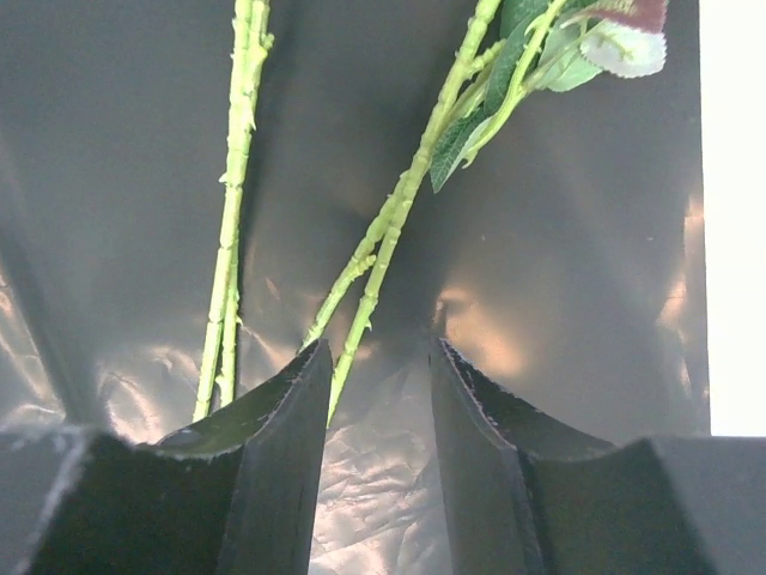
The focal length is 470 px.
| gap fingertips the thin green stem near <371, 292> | 31 millimetres |
